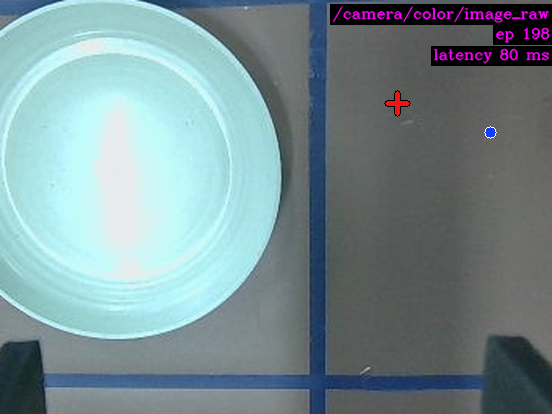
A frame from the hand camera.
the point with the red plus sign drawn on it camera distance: 423 millimetres
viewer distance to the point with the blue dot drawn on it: 427 millimetres
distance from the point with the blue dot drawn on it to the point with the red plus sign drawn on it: 55 millimetres
